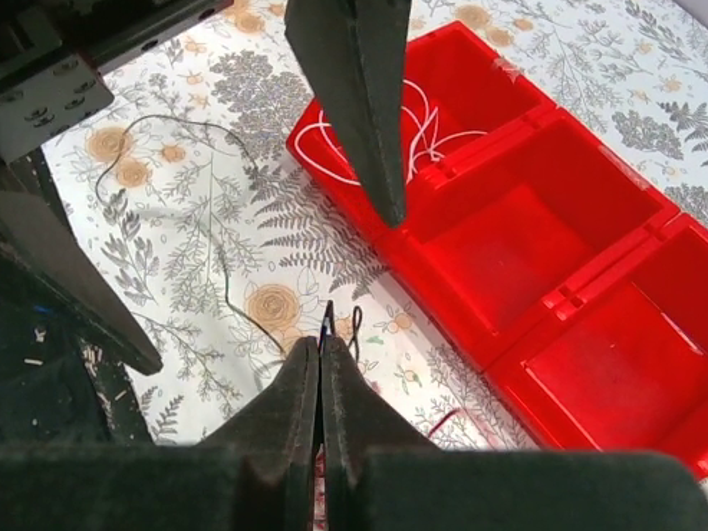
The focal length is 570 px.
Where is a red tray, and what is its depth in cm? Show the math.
Position in the image: (608, 317)
Opposite edges: (458, 346), (625, 167)
Span in pixels = √((625 - 458)² + (346 - 167)²) = 245 px
Actual span ≈ 18.2 cm
Depth = focal length · actual span / span in pixels = 570 · 18.2 / 245 = 42.3 cm
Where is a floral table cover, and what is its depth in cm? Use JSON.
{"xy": [592, 33], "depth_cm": 61.1}
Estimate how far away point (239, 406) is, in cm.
38.8
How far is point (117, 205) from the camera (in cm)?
46.2
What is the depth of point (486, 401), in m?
0.40
